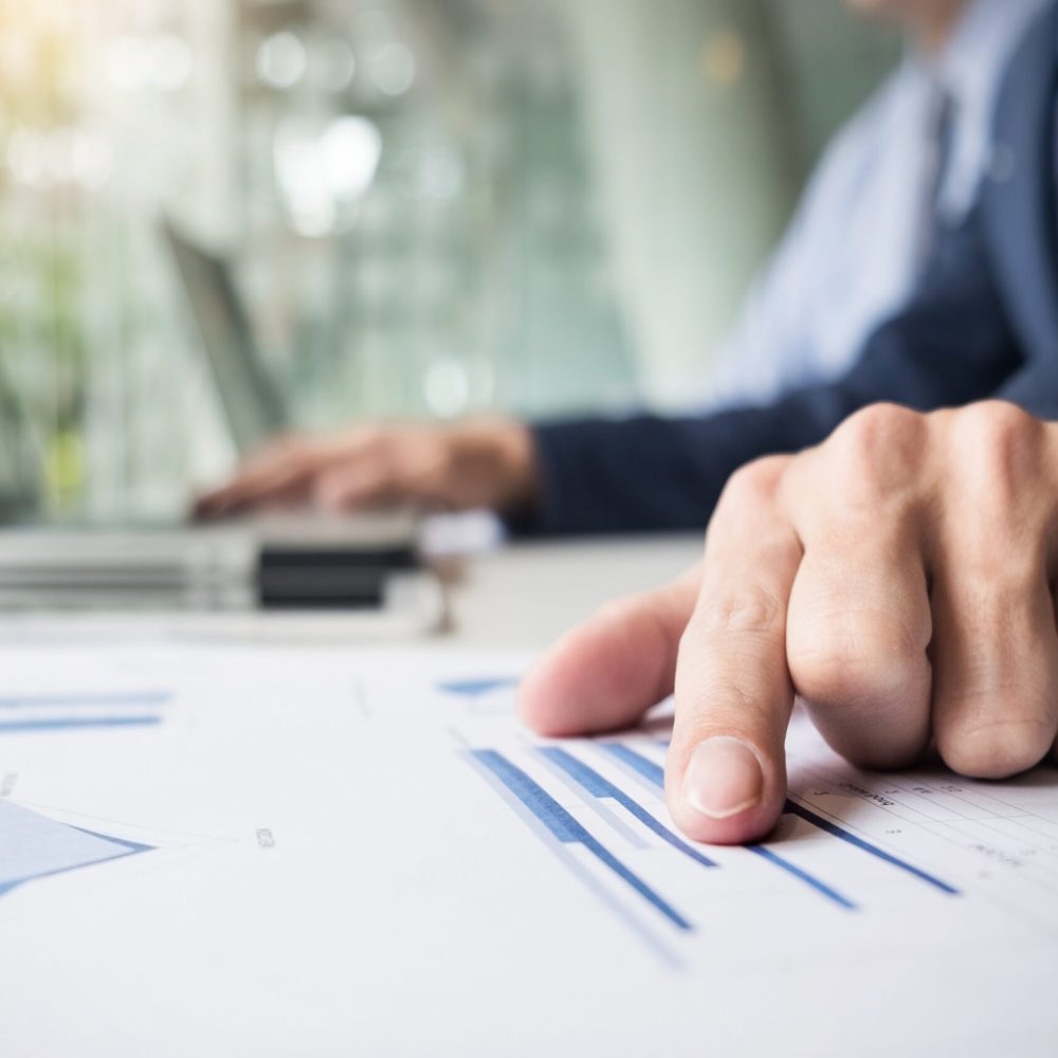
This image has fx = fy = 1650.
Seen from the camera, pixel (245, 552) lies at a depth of 25 in.
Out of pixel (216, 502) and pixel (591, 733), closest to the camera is pixel (591, 733).
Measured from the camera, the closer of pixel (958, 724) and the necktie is pixel (958, 724).
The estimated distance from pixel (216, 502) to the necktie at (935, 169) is 19 in.
